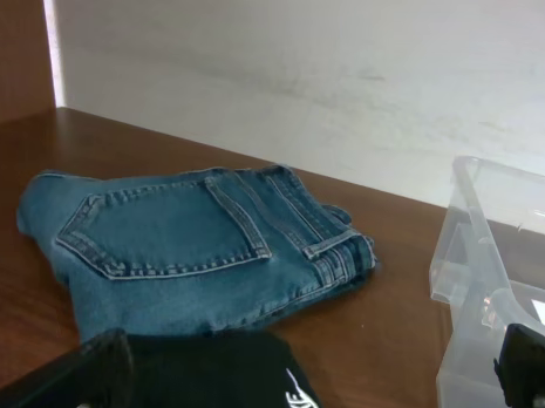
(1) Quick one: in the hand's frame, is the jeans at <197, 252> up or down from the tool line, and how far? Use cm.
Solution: 9.5 cm down
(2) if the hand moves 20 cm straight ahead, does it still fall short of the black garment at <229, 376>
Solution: no
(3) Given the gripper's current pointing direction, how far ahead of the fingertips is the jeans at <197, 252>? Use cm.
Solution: 19.5 cm
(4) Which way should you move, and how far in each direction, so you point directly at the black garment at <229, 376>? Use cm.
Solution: 5.8 cm left, then 13.1 cm down
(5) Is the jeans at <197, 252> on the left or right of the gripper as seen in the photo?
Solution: left
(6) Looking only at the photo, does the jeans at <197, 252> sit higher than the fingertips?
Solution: yes
